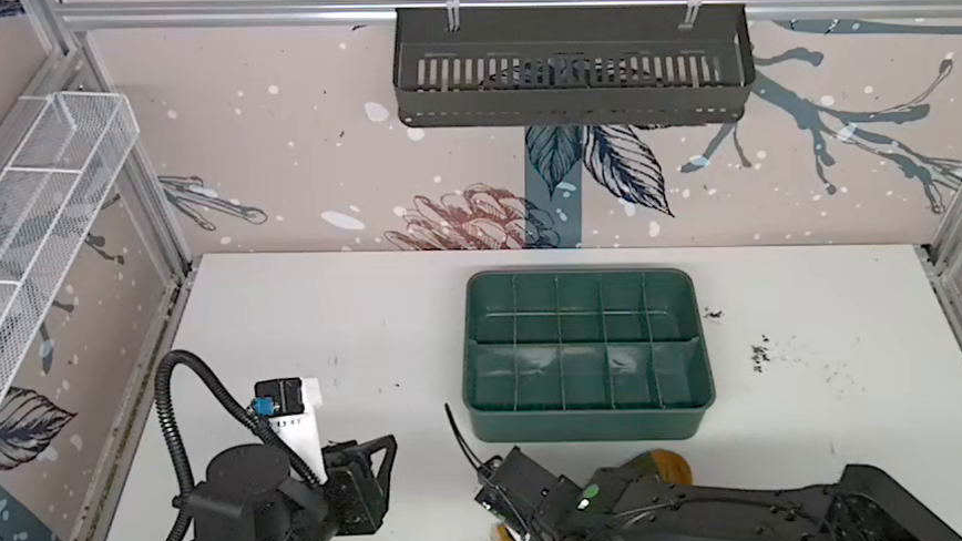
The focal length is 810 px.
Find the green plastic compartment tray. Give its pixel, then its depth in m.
(553, 355), 1.088 m
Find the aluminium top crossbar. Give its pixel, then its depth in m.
(80, 6), 0.938 m
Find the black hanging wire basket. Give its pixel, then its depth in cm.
(457, 65), 95.2 cm
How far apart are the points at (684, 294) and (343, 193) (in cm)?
51.3
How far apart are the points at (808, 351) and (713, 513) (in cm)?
59.9
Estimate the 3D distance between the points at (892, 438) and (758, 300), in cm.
26.7
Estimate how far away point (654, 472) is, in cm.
96.6
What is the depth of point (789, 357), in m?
1.11
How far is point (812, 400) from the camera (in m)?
1.07
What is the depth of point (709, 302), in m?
1.17
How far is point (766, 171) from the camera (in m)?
1.16
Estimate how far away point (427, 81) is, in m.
0.94
